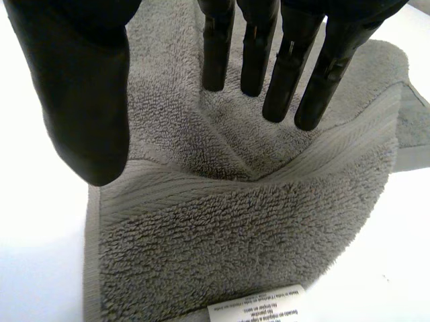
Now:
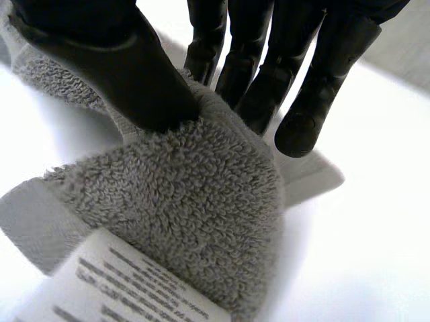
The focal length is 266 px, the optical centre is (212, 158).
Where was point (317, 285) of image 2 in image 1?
out of view
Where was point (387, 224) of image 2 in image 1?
out of view
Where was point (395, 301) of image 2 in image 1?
out of view
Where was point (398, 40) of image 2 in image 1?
out of view
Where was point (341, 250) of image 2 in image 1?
out of view
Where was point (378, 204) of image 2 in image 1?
out of view
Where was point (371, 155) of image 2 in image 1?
out of view
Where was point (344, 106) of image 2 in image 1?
out of view
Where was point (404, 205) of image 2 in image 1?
out of view
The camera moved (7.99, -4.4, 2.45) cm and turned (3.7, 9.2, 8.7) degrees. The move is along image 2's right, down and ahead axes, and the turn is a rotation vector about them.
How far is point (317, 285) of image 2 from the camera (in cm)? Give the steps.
In image 1: out of view, so can't triangulate
Depth by eye ≈ 19.0 cm
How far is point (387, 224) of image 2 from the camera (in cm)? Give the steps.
In image 1: out of view, so can't triangulate
Depth by eye ≈ 25.0 cm
